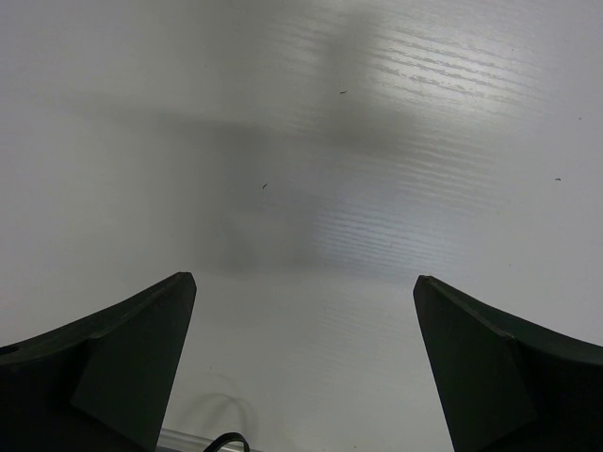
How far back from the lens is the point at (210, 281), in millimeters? 244 millimeters
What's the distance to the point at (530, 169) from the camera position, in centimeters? 19.4 centimeters
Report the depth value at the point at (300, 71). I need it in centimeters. 18.5 centimeters
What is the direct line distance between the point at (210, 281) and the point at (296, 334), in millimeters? 69 millimeters
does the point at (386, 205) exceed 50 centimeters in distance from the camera no
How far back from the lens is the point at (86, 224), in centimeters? 23.5 centimeters
